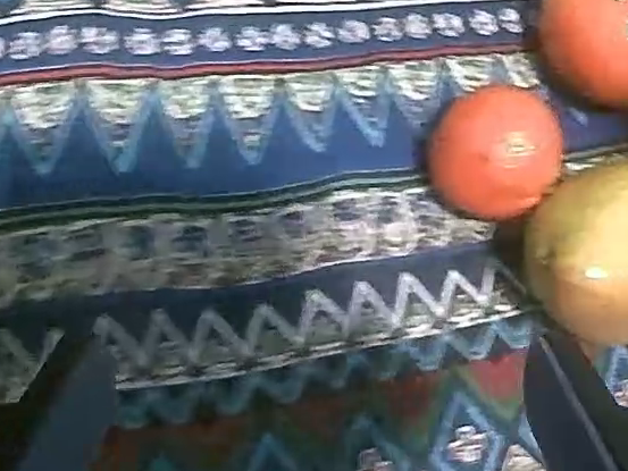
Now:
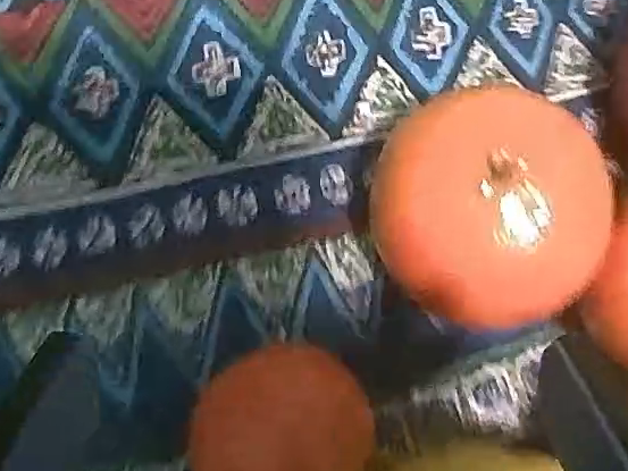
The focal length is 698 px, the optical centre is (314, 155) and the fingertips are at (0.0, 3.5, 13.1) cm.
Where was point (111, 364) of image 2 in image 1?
[366, 114]
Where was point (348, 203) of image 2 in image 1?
[520, 33]
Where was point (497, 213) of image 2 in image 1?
[625, 13]
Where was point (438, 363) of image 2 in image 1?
[582, 148]
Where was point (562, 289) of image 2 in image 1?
out of view
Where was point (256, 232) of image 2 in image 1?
[461, 42]
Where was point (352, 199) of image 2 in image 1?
[523, 30]
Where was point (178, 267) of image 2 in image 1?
[410, 58]
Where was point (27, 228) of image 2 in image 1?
[304, 20]
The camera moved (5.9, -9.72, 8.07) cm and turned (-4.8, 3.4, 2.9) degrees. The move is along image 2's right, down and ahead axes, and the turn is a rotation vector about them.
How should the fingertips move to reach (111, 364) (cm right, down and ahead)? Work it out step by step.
Match in image 1: (366, 114)
Lens distortion: noticeable, but triangulation still works here
Corrected for the turn = (366, 114) rotated by (4.8, -3.4, -2.9) degrees = (321, 54)
Shift in y = 54 − 364 = -310 px
Pixels from centre = 54 − 155 = -101 px
Depth = (focal length × move down − pixels from centre × move ahead) / shift = (698 × (-9.72) − (-101) × 8.07) / (-310) = (-6784.56 − (-815.07)) / (-310) = -5969.49 / (-310) = 19.3 cm
Right of the camera ≈ -5.9 cm
Down from the camera ≈ 6.1 cm
From the fingertips = (right, down, depth) − fingertips = (-5.9, 6.1, 19.3) − (0.0, 3.5, 13.1) = (-5.9, 2.6, 6.2) cm
Would closing now pinch that exact spot? no
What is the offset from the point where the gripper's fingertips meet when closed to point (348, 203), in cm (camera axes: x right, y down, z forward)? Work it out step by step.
Match in image 1: (520, 33)
Lens distortion: small
Corrected for the turn = (520, 33) rotated by (4.8, -3.4, -2.9) degrees = (471, -35)
Shift in y = -35 − 203 = -238 px
Pixels from centre = -35 − 155 = -190 px
Depth = (focal length × move down − pixels from centre × move ahead) / shift = (698 × (-9.72) − (-190) × 8.07) / (-238) = (-6784.56 − (-1533.3)) / (-238) = -5251.26 / (-238) = 22.1 cm
Right of the camera = (x − centre x) × depth / focal length = (348 − 314) × 22.1 / 698 = 1.1 cm
Down from the camera = (y − centre y) × depth / focal length = (203 − 155) × 22.1 / 698 = 1.5 cm
From the fingertips = (right, down, depth) − fingertips = (1.1, 1.5, 22.1) − (0.0, 3.5, 13.1) = (1.1, -2.0, 9.0) cm
Would closing now pinch that exact spot? no
